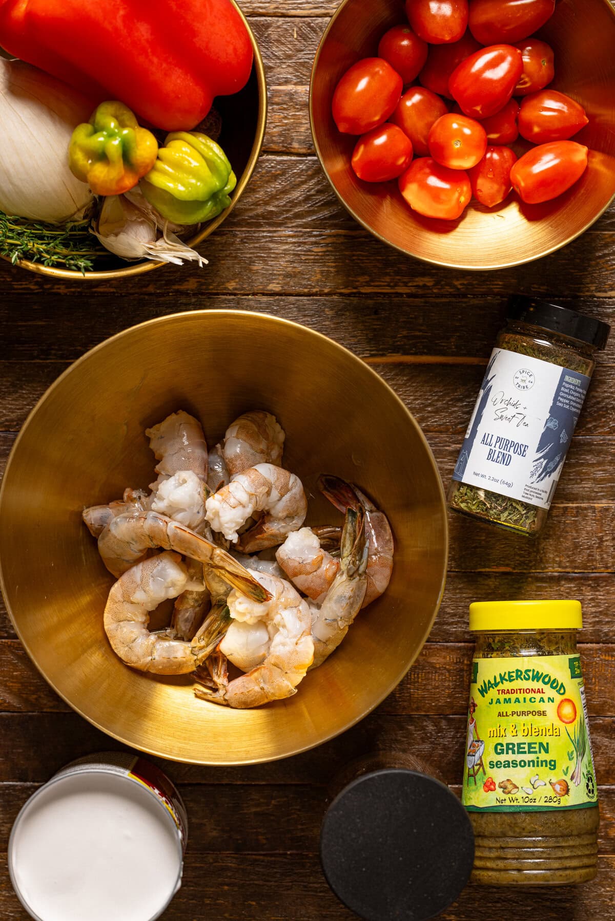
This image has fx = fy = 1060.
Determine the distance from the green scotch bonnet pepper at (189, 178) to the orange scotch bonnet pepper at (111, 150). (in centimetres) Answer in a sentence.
The distance separating the green scotch bonnet pepper at (189, 178) and the orange scotch bonnet pepper at (111, 150) is roughly 4 cm.

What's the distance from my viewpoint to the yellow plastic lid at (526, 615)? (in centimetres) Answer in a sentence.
Measured from the camera, the yellow plastic lid at (526, 615) is 52 cm away.

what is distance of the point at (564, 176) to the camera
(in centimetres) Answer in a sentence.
The point at (564, 176) is at a depth of 52 cm.

